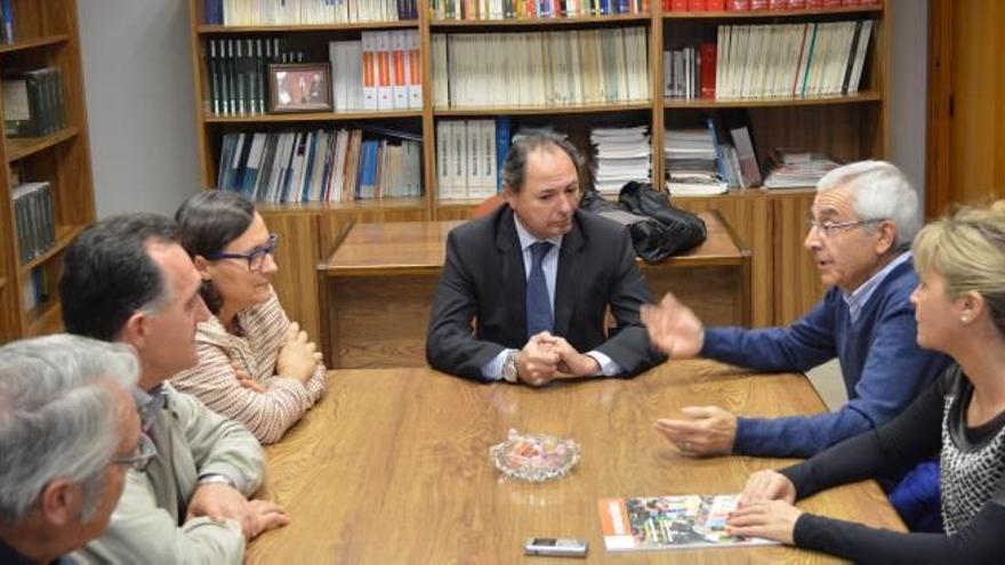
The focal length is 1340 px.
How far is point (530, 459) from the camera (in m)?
2.43
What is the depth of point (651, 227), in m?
4.03
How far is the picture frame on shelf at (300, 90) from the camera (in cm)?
539.1
